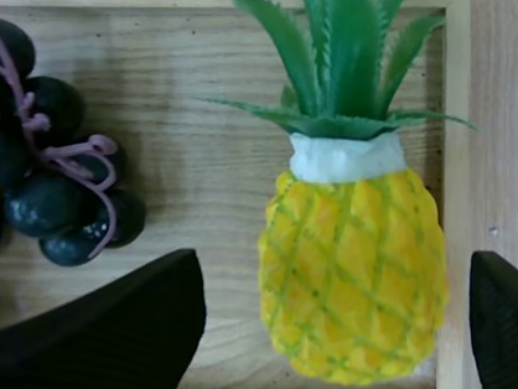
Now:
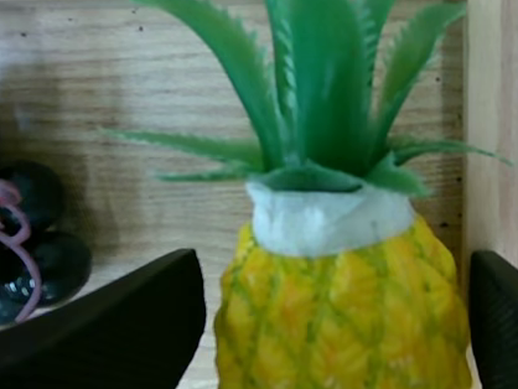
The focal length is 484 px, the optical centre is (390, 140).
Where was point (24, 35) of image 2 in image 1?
[98, 35]
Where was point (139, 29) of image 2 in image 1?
[192, 32]
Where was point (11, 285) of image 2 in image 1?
[88, 228]
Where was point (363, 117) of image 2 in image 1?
[374, 86]
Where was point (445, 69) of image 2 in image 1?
[428, 68]
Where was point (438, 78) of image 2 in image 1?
[423, 74]
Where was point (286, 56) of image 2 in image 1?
[326, 44]
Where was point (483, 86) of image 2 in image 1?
[457, 78]
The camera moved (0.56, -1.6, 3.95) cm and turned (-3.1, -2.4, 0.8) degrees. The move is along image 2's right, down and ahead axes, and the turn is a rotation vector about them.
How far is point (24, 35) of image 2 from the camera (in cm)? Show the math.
Same point in image 1: (98, 35)
Lens distortion: too large to triangulate
Depth by eye ≈ 14.0 cm
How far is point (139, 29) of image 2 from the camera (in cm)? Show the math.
Same point in image 1: (192, 32)
Lens distortion: small
Corrected for the turn = (192, 32) rotated by (3.1, 2.4, -0.8) degrees = (211, 9)
Parallax in x = 211 − 139 = 72 px
Pixels from centre = 211 − 390 = -179 px
Depth = (focal length × move right − pixels from centre × move ahead) / parallax = (484 × 0.56 − (-179) × 3.95) / 72 = (271.04 − (-707.05)) / 72 = 978.09 / 72 = 13.6 cm
